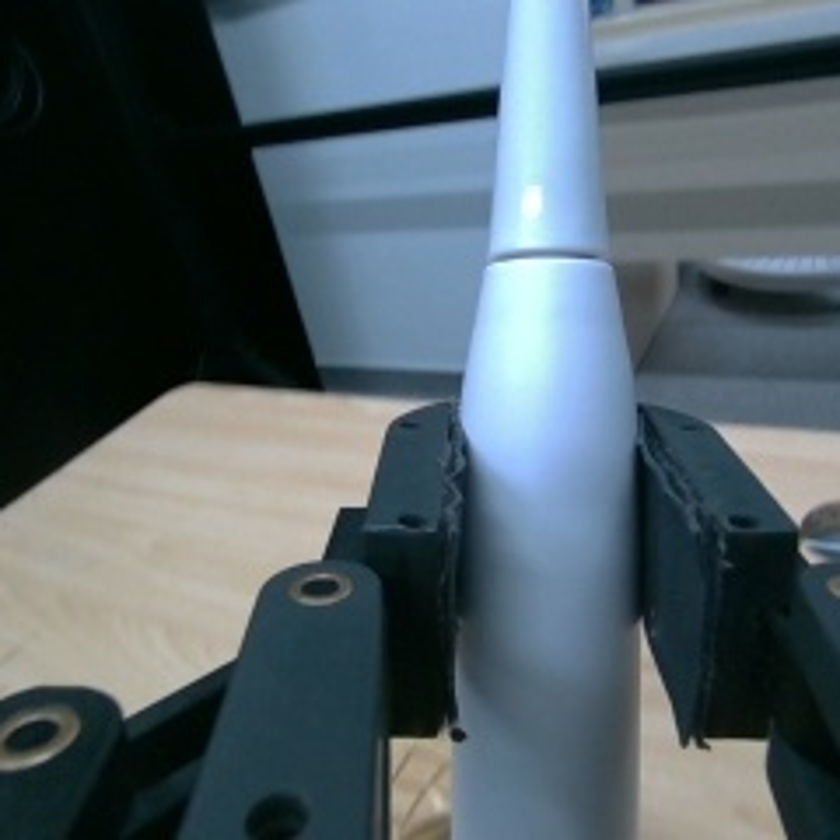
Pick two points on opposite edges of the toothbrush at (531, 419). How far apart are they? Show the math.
Physical span ≈ 2.2 cm
Endpoints: (463, 419), (635, 421)
Span in the image = √((635 - 463)² + (421 - 419)²) = 172 px
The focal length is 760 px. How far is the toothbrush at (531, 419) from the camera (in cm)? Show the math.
Distance from the camera = focal length · physical span / span in the image = 760 · 2.2 / 172 = 9.7 cm
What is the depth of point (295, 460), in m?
0.528
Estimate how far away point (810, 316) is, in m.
1.728
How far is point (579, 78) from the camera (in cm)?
11.3
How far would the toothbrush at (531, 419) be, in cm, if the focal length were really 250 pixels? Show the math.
Distance from the camera = focal length · physical span / span in the image = 250 · 2.2 / 172 = 3.2 cm
